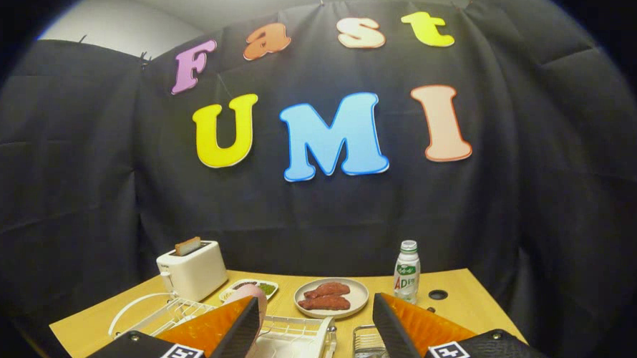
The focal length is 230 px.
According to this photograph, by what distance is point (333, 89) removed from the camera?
2.569 feet

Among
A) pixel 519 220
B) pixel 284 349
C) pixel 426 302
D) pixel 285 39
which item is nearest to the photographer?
pixel 284 349

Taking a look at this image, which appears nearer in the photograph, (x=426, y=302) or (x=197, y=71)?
(x=426, y=302)

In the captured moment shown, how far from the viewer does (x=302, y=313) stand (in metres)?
0.466

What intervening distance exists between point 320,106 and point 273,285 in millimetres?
689

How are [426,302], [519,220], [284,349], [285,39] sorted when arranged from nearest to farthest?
[284,349] → [426,302] → [519,220] → [285,39]

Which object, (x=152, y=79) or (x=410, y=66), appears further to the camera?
(x=152, y=79)

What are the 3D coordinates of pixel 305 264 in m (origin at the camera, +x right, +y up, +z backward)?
(-0.044, -0.335, -0.755)

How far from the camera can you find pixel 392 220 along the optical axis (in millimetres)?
710

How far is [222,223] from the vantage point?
32.45 inches

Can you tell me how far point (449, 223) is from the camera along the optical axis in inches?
26.39

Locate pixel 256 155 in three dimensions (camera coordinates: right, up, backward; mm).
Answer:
(-220, 99, -816)

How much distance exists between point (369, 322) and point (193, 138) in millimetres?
954

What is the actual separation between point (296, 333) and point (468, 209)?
66.4 centimetres

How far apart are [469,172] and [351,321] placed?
628 mm

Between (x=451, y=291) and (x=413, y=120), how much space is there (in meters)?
0.608

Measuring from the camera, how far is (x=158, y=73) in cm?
92.3

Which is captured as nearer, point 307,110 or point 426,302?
point 426,302

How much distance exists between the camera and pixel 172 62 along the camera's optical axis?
0.913 metres

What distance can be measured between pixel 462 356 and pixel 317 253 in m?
0.736

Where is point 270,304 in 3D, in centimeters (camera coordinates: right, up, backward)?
(-12.9, -37.4, -52.4)

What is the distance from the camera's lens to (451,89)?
27.38 inches

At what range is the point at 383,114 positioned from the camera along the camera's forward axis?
29.14 inches
